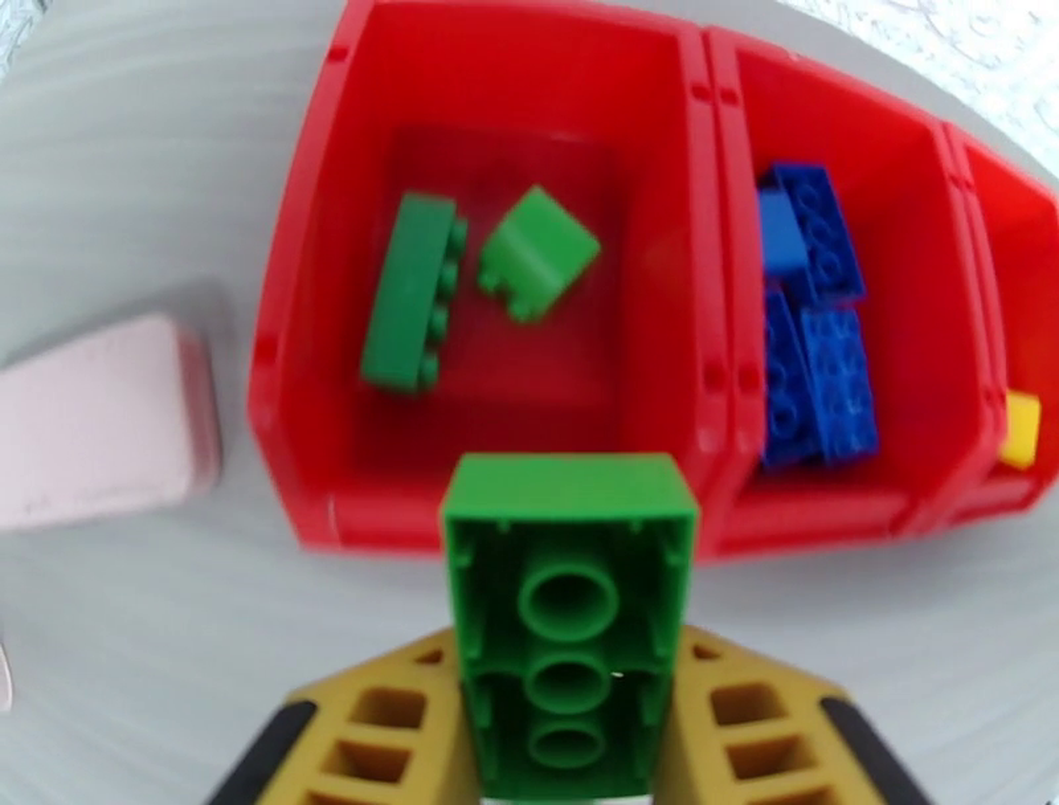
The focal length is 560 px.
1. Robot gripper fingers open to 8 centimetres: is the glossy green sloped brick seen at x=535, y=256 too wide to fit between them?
no
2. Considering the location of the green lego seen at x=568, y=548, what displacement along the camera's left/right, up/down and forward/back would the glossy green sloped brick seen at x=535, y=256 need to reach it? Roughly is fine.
1 centimetre right; 6 centimetres down; 12 centimetres back
